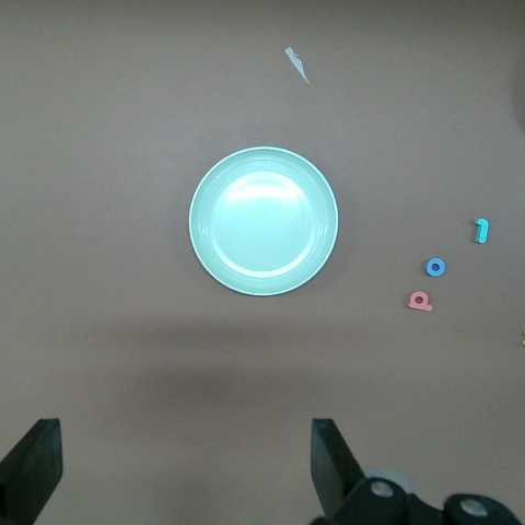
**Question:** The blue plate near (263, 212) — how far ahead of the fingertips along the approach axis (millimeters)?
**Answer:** The blue plate near (263, 212) is 426 mm ahead.

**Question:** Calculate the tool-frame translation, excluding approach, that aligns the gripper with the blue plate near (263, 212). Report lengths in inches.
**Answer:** It's 3.0 in to the right and 3.9 in up.

